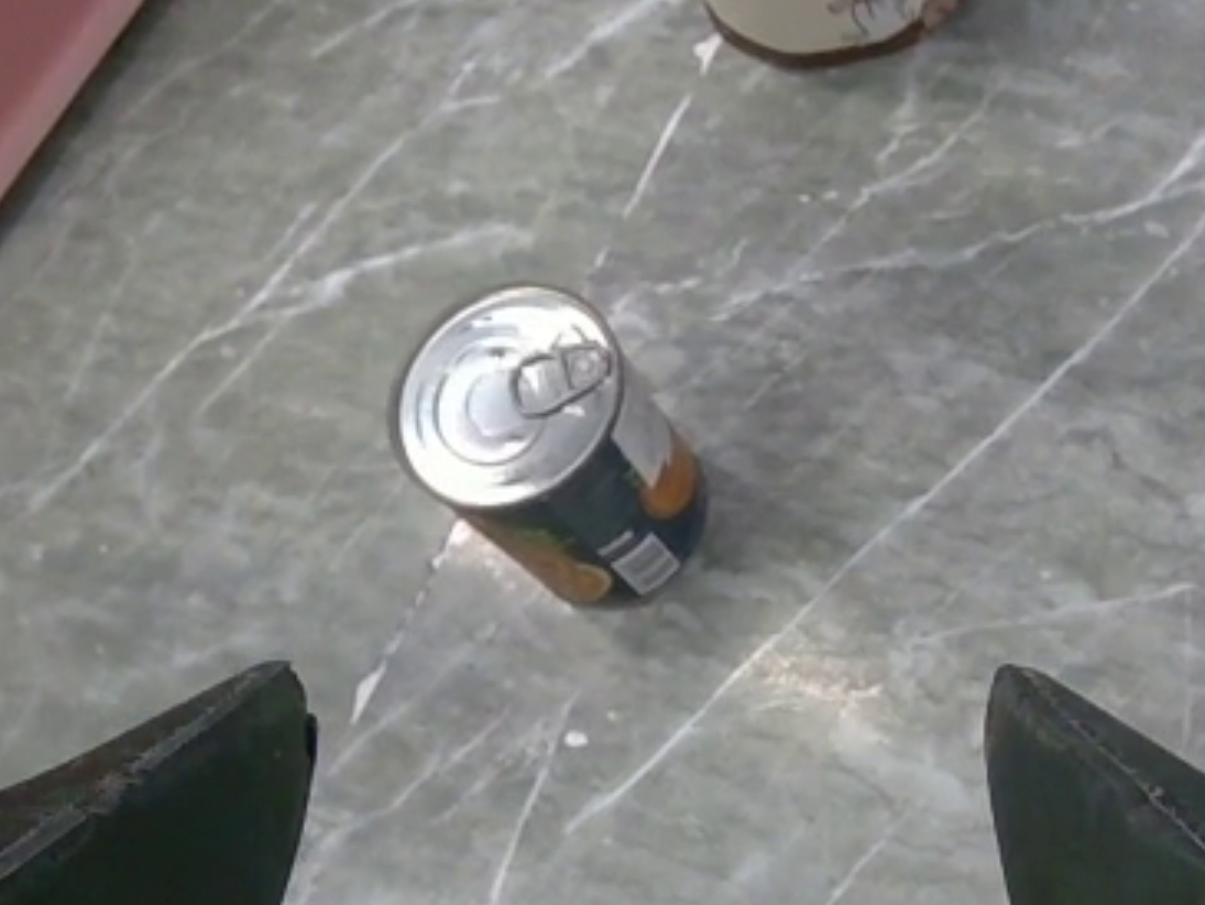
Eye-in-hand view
<question>Give me the width of the tin can at <526, 421>, please. (in inches) Digits only.</question>
<answer>2.7</answer>
<question>What's your best estimate of how long the tin can at <526, 421> is (inches)? Digits only.</question>
<answer>4.6</answer>
